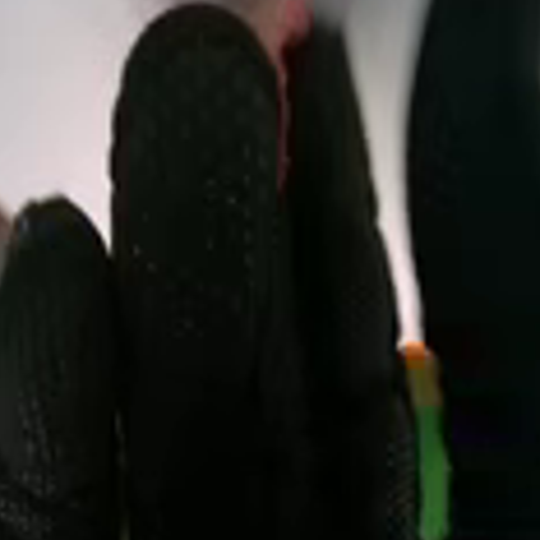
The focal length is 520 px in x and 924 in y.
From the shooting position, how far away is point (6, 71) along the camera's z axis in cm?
16.2

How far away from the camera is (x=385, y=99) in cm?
15.4

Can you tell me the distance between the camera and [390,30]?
5.39 inches

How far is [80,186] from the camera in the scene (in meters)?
0.199

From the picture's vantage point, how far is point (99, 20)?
0.475 ft
